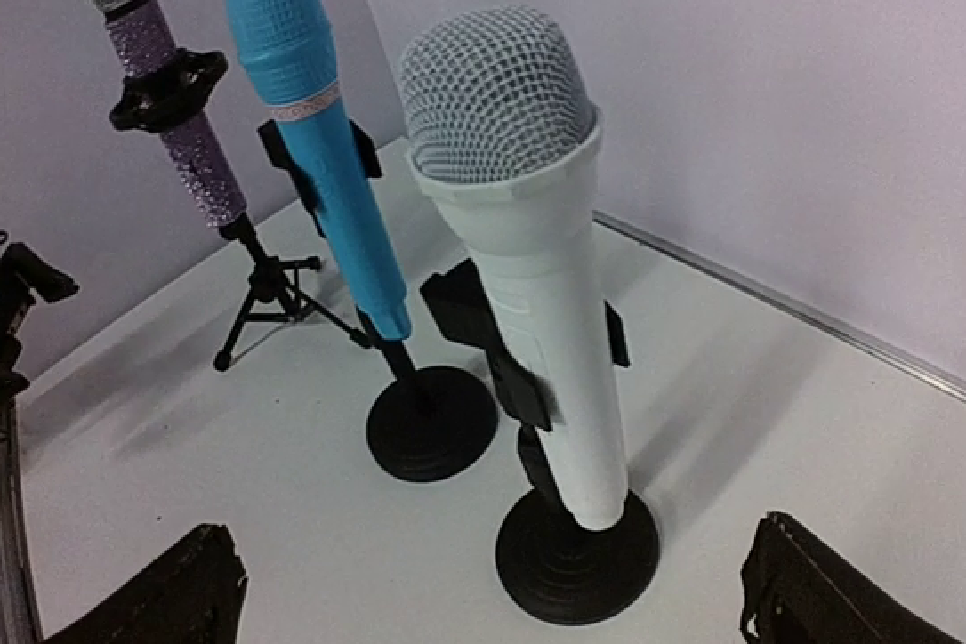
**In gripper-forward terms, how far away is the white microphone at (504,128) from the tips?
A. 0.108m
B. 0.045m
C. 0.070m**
C. 0.070m

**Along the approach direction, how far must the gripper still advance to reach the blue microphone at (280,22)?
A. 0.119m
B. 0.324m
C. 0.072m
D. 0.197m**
D. 0.197m

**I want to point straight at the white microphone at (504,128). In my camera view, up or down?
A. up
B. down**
A. up

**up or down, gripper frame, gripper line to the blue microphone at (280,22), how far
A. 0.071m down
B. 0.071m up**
B. 0.071m up

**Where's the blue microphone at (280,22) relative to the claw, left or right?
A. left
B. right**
A. left

